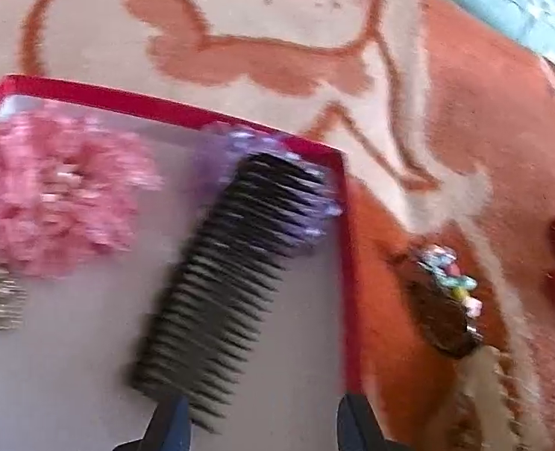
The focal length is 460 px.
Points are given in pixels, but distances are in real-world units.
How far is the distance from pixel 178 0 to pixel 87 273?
0.270 metres

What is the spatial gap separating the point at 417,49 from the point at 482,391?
0.348 meters

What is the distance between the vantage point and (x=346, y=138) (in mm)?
339

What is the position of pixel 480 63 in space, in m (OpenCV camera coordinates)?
(0.227, -0.188, 0.464)

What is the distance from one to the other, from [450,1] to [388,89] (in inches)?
7.82

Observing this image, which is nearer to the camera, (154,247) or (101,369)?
(101,369)

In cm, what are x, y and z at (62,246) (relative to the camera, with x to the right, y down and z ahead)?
(-8.7, 0.7, 17.3)

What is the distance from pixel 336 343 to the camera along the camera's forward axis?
21.5 centimetres

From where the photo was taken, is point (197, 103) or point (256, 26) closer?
point (197, 103)

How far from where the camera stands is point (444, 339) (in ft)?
0.855

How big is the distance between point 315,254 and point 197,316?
7.8cm

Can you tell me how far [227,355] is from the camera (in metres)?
0.192

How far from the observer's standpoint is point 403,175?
0.353 m

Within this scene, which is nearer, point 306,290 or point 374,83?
point 306,290

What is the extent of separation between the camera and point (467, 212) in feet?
1.141

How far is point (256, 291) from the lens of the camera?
0.697 ft

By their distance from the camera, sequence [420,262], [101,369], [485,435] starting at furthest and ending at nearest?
[420,262] → [485,435] → [101,369]

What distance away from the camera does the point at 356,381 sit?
189 millimetres

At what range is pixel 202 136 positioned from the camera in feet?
0.844

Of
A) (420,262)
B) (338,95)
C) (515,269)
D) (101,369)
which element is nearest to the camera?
(101,369)

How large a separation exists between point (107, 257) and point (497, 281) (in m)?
0.262

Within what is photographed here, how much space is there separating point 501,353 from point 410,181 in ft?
0.492

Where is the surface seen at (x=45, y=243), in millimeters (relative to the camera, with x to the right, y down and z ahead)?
(-94, 5, 170)
